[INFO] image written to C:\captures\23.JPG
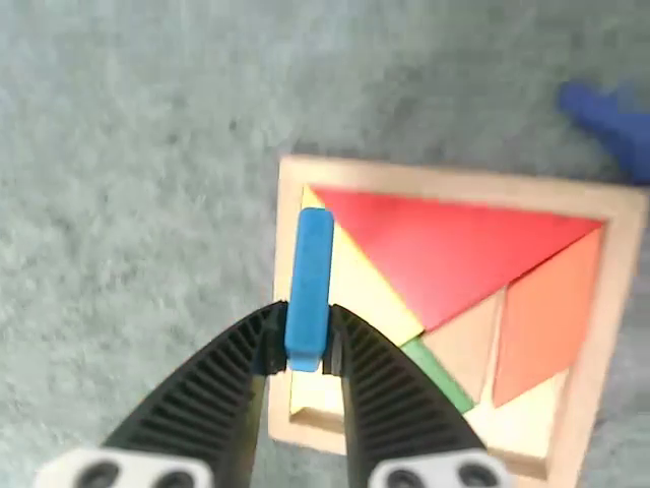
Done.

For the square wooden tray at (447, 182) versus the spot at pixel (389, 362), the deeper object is the square wooden tray at (447, 182).
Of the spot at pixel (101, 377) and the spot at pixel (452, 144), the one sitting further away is the spot at pixel (101, 377).
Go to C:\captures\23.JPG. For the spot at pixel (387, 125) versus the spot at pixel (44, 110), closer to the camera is the spot at pixel (387, 125).
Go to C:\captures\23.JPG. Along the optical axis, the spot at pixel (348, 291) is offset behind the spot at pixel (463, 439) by 97 millimetres.
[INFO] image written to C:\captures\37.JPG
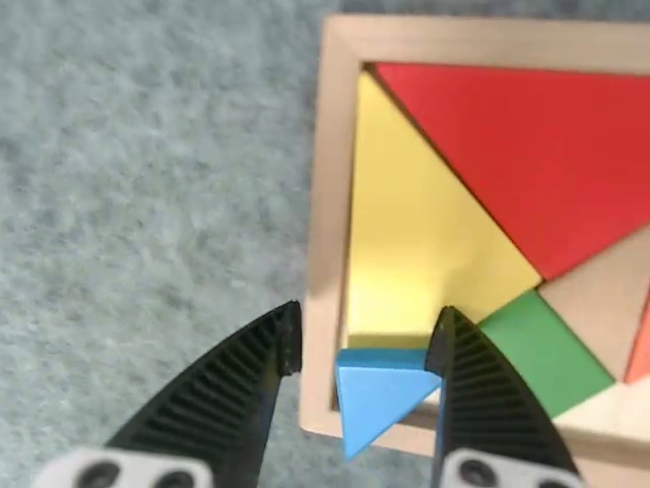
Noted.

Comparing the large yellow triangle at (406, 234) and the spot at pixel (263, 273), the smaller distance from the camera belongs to the large yellow triangle at (406, 234).
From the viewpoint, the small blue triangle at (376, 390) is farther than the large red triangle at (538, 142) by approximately 24 millimetres.
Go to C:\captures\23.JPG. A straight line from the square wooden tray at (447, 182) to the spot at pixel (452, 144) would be 16 millimetres long.
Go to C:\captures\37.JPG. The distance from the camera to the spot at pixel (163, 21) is 125 millimetres.
